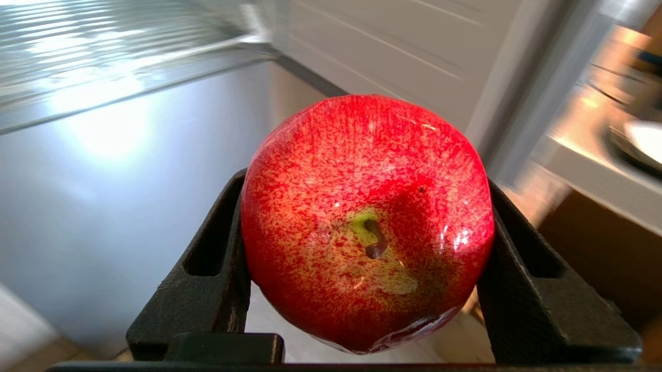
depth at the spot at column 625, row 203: 38.0 cm
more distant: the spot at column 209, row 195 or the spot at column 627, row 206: The spot at column 209, row 195
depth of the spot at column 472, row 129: 36.3 cm
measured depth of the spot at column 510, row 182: 38.9 cm
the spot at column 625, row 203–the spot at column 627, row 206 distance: 0.5 cm
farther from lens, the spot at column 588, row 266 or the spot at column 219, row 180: The spot at column 588, row 266
